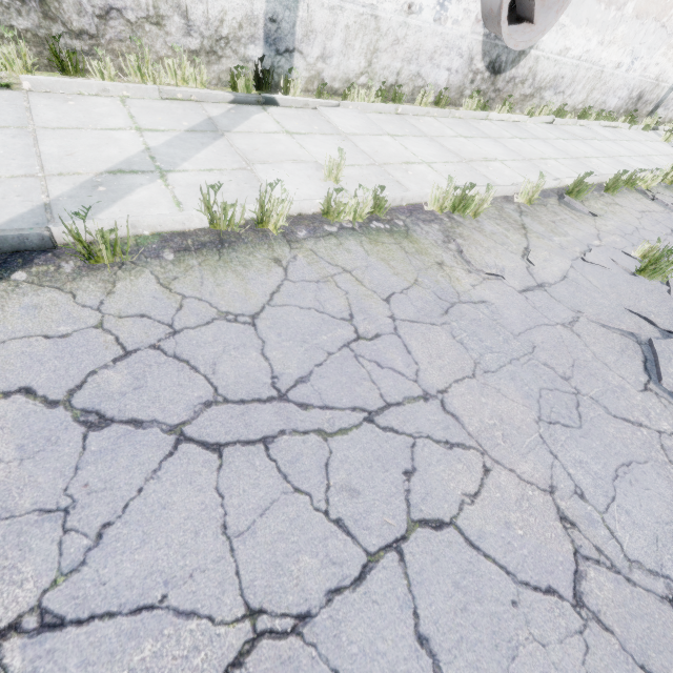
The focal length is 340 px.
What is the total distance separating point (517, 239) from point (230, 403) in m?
4.26

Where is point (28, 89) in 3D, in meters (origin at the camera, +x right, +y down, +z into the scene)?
(-3.70, -2.96, 4.04)

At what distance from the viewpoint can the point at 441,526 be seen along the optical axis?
1.92 metres

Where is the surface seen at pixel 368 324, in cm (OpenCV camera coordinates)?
(27, -10, 282)

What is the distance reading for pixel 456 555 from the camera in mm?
1836

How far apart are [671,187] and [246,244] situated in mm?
10721

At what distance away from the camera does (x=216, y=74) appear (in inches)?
214

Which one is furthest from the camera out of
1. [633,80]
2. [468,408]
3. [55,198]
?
[633,80]

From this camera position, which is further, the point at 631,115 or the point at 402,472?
the point at 631,115

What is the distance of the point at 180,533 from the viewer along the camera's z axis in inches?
63.7

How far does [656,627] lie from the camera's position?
183cm

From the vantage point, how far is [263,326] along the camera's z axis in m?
2.55

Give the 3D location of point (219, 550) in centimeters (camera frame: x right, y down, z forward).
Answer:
(-56, 103, 161)

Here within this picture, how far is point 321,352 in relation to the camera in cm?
252

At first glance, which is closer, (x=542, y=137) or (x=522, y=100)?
(x=542, y=137)

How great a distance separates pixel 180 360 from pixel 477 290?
288 centimetres

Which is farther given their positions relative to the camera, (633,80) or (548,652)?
(633,80)

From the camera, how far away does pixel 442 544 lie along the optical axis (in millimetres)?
1856

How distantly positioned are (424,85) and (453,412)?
810 centimetres

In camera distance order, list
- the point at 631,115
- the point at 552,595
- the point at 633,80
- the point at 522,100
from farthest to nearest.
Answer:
the point at 631,115, the point at 633,80, the point at 522,100, the point at 552,595

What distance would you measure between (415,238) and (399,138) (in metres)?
3.18

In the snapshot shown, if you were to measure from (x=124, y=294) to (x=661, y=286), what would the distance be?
608 centimetres

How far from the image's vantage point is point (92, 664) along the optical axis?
130 centimetres
